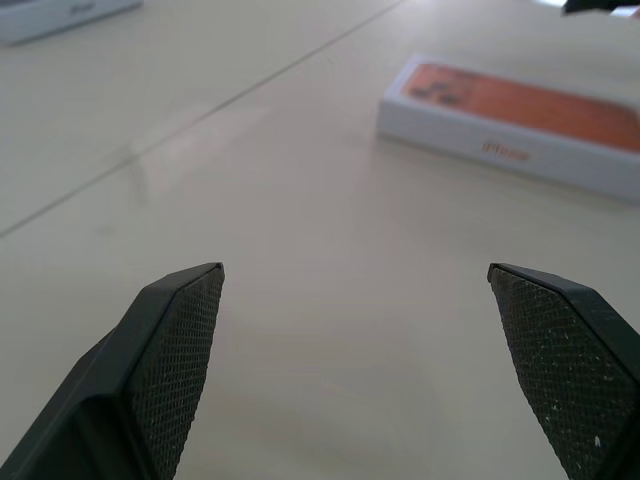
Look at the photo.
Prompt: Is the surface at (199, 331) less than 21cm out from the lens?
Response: yep

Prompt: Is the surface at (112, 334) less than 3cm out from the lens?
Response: nope

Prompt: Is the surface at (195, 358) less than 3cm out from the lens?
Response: nope

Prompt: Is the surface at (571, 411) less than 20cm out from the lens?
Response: yep

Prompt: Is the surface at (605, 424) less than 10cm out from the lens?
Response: yep

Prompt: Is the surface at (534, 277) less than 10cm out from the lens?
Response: yep

